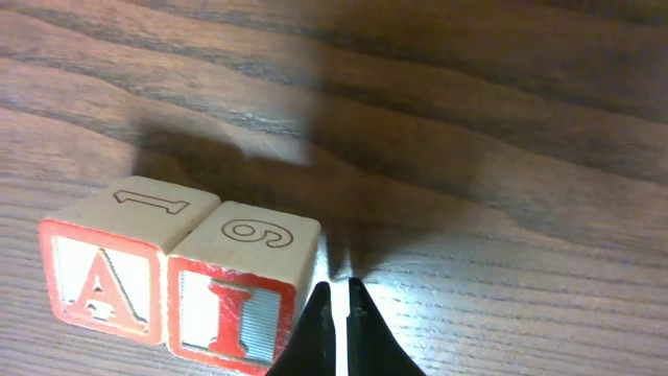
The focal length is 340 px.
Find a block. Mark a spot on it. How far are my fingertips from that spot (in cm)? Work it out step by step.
Where the fingertips would meet: pixel (330, 311), depth ≈ 9.5 cm
Block: pixel (110, 236), depth ≈ 7.7 cm
Ahead = object depth - fingertip depth = 7.7 - 9.5 = -1.8 cm
Right of the fingertips ≈ -5.0 cm
Down from the fingertips ≈ -2.3 cm
Total distance = √(ahead² + right² + down²) = √((-1.8)² + (-5.0)² + (-2.3)²) = 5.8 cm
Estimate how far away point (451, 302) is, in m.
0.10
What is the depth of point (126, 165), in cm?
10.1
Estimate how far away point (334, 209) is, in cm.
9.7
